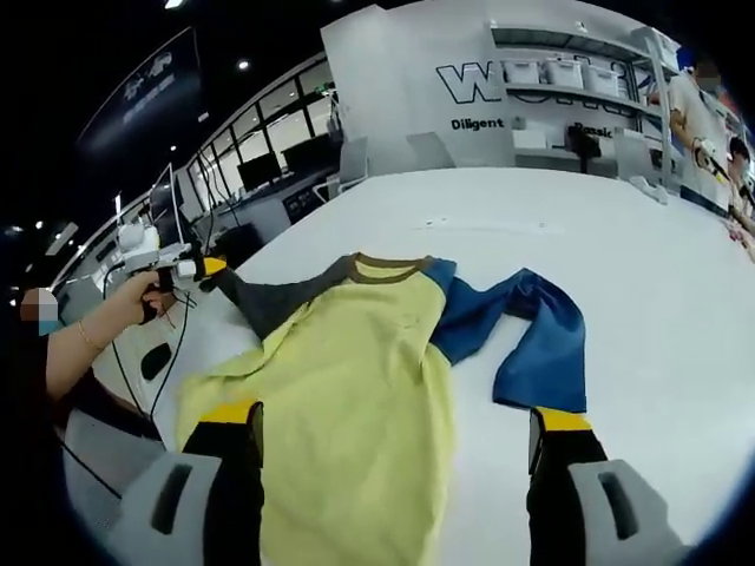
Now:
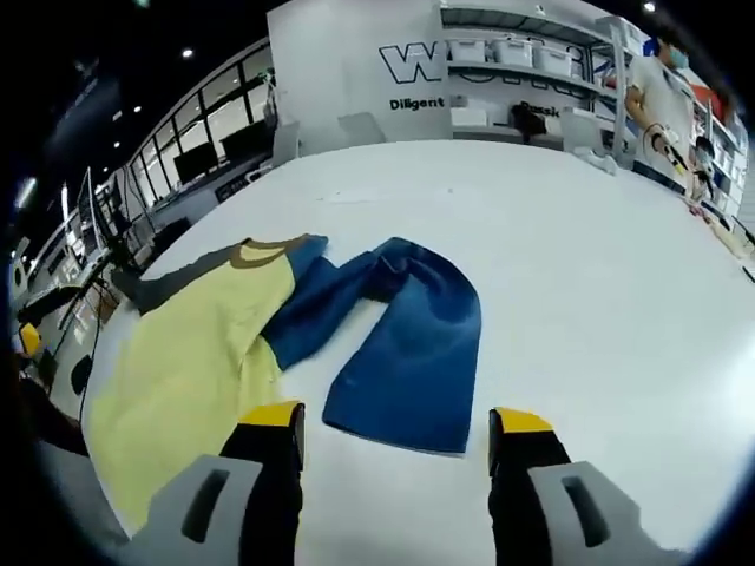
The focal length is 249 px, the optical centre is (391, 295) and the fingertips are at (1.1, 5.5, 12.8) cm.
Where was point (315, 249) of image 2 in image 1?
[449, 271]
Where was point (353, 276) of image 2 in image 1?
[498, 297]
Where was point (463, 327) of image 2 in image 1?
[577, 336]
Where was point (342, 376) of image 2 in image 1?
[505, 369]
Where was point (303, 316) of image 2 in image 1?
[459, 325]
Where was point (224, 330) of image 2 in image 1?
[389, 333]
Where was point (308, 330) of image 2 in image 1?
[466, 336]
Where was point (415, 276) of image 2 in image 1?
[542, 299]
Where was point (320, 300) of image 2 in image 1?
[475, 314]
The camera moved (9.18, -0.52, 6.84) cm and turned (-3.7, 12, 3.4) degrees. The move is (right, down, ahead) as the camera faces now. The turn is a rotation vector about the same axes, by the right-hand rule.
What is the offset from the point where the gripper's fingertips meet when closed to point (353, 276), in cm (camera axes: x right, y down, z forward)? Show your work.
In image 1: (498, 297)
Lens distortion: too large to triangulate
Estimated depth ≈ 19.5 cm
Right of the camera = (x - centre x) * depth / focal length = (353 - 391) * 19.5 / 249 = -3.0 cm
Down from the camera = (y - centre y) * depth / focal length = (276 - 295) * 19.5 / 249 = -1.5 cm
Offset = (right, down, depth) - fingertips = (-3.0, -1.5, 19.5) - (1.1, 5.5, 12.8) = (-4.1, -7.0, 6.7) cm
Would closing now pinch that exact spot? no
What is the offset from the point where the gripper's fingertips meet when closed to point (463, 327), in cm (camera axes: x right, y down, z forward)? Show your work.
In image 1: (577, 336)
Lens distortion: too large to triangulate
Estimated depth ≈ 16.3 cm
Right of the camera ≈ 4.9 cm
Down from the camera ≈ 2.1 cm
Offset = (right, down, depth) - fingertips = (4.9, 2.1, 16.3) - (1.1, 5.5, 12.8) = (3.8, -3.4, 3.5) cm
Would closing now pinch that exact spot? no
